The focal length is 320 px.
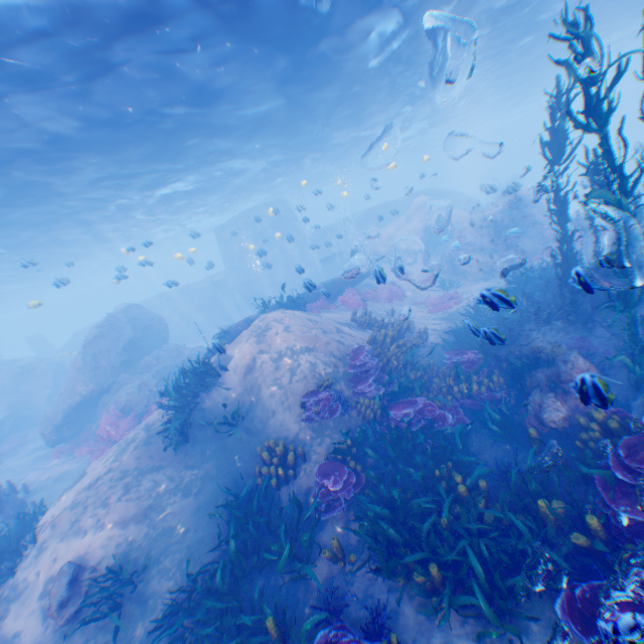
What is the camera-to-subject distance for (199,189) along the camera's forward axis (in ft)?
88.7

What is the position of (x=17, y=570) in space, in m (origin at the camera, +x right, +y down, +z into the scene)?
(-7.31, 5.96, 7.73)

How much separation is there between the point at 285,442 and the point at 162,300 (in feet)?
105

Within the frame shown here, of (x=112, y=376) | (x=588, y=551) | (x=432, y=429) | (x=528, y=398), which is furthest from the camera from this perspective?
(x=112, y=376)

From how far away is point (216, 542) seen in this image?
7207 millimetres

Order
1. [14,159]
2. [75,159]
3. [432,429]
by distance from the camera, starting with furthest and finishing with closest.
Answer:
[75,159] → [14,159] → [432,429]

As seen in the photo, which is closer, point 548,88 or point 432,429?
point 432,429

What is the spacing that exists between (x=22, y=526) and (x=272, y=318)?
399 inches

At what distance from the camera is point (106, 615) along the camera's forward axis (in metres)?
6.45

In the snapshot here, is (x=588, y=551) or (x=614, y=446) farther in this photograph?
(x=614, y=446)

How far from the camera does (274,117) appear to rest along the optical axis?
1798cm

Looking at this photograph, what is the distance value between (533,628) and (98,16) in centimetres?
1502

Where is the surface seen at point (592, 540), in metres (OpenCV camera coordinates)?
(3.96, 3.20, 4.71)

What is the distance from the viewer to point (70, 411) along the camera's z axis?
665 inches

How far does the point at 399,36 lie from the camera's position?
1434cm

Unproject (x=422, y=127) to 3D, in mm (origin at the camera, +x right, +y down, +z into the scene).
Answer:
(10786, -20975, 34688)

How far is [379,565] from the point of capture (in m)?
5.56

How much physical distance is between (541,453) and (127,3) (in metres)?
14.4

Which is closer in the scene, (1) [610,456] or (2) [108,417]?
(1) [610,456]

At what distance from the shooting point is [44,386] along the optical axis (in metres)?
24.8

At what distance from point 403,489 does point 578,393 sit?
12.7 feet

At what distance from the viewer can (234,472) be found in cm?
860

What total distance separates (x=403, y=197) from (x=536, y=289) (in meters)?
25.1
